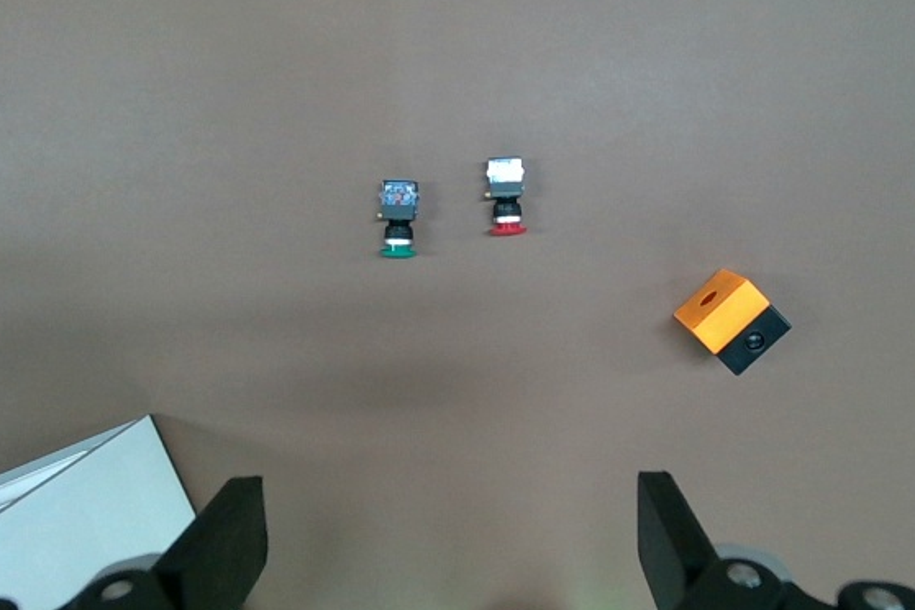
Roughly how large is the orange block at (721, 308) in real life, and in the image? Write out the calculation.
Actual span: about 7.3 cm
Edge pixels: (695, 335), (750, 281)
Apparent span = sqrt((750 - 695)^2 + (335 - 281)^2) = 77 px
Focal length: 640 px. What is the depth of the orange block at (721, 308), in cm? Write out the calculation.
Depth = focal length * actual span / apparent span = 640 * 7.3 / 77 = 60.7 cm
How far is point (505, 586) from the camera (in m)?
0.726
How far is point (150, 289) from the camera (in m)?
0.690
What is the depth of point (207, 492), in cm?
71.5
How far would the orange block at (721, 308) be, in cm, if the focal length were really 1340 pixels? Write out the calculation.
Depth = focal length * actual span / apparent span = 1340 * 7.3 / 77 = 127.0 cm
